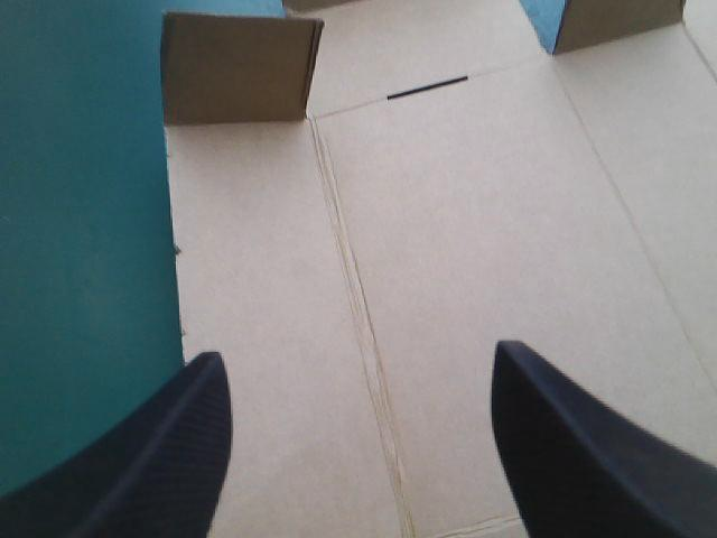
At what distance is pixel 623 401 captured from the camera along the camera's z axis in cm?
30.5

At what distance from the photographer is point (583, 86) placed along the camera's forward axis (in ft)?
1.262

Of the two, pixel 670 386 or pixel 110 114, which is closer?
pixel 670 386

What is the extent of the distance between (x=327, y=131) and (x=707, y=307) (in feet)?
0.854

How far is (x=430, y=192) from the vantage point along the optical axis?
1.202ft

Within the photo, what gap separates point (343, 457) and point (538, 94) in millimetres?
271

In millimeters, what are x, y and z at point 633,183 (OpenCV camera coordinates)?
(176, -37, 353)

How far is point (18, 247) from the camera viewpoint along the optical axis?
0.383m

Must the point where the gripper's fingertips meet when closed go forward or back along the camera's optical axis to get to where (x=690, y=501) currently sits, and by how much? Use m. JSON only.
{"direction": "back", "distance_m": 0.057}

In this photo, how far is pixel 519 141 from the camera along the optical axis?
0.374 meters

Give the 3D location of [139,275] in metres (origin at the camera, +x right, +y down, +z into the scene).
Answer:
(-0.141, 0.022, 0.367)

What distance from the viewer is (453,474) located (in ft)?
0.985

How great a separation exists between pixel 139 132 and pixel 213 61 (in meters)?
0.099

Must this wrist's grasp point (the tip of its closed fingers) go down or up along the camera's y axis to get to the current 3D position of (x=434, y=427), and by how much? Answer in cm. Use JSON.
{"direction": "down", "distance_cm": 7.2}

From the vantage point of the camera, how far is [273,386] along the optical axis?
1.081 feet

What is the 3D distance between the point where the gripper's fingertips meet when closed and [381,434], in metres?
0.207

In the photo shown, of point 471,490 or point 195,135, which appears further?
point 195,135

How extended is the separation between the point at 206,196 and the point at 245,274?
0.067 meters

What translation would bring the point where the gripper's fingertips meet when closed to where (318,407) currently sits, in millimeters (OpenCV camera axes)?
(-22, 65, 202)

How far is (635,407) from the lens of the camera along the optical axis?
0.994 feet

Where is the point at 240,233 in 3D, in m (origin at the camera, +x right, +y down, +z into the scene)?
(-0.076, -0.005, 0.371)

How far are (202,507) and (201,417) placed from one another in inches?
0.64

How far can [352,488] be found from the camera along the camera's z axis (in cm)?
30.4

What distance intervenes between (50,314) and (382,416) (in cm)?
22.3
